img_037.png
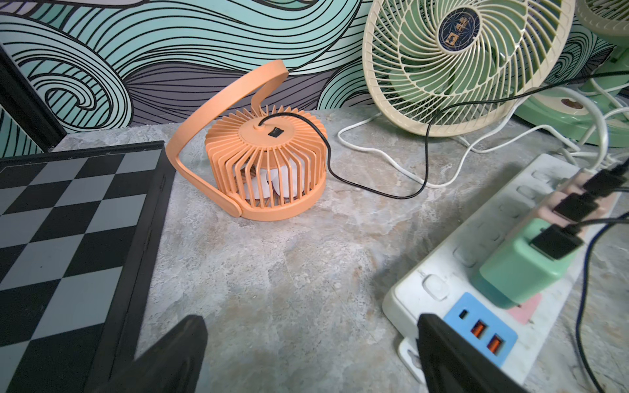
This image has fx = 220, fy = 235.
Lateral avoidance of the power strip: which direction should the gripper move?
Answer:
left
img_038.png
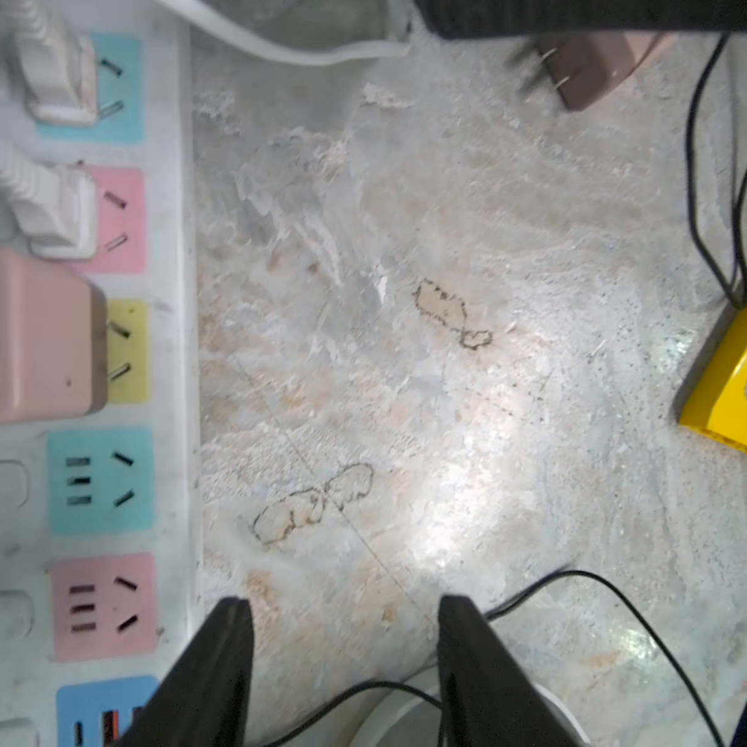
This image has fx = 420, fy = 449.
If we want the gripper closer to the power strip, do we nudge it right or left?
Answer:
left
